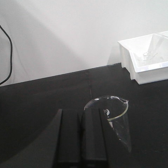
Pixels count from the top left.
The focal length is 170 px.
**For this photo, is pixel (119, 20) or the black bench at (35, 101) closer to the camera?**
the black bench at (35, 101)

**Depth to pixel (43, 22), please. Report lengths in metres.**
about 0.731 metres

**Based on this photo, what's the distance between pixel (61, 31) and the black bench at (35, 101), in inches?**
about 13.2 inches

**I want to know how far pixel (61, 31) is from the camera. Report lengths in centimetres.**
about 74.5 centimetres

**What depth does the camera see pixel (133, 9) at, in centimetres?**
about 71.1 centimetres

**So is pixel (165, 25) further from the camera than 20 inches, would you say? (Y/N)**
Y

